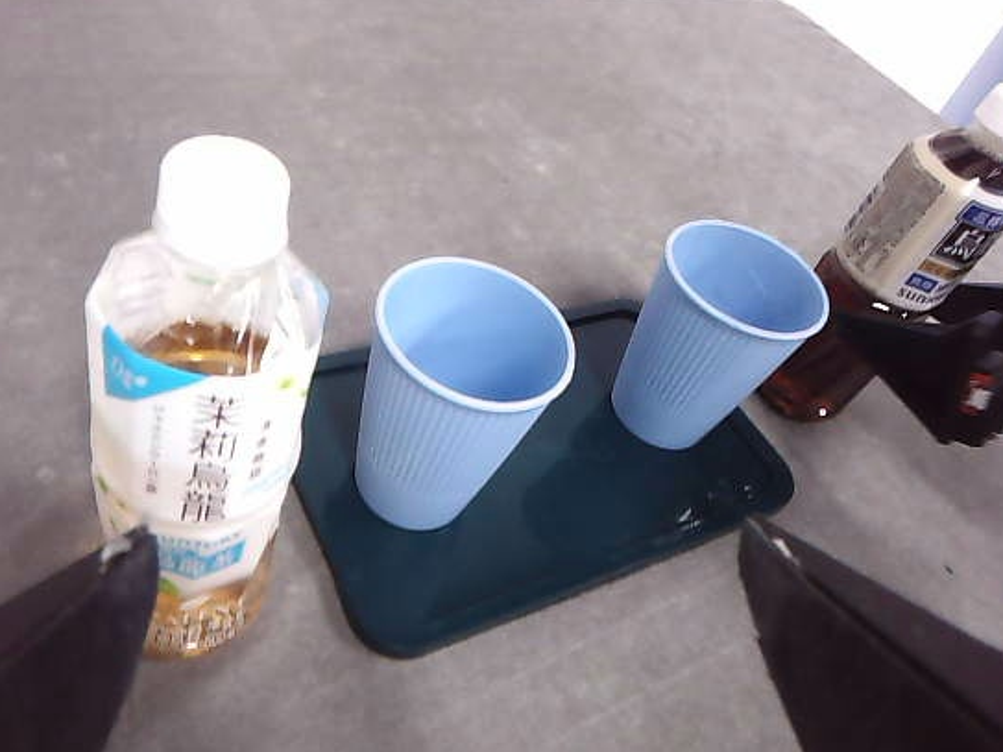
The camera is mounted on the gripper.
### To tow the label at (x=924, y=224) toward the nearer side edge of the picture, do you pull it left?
no

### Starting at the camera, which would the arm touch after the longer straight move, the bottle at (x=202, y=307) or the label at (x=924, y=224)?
the label

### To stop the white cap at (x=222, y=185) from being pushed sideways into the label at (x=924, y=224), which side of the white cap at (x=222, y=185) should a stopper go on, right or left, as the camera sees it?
right

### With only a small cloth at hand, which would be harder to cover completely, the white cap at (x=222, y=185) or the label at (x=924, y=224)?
the label

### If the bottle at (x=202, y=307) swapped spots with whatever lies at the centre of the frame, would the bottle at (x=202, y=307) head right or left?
right

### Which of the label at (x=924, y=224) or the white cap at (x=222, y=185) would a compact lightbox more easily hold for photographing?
the white cap

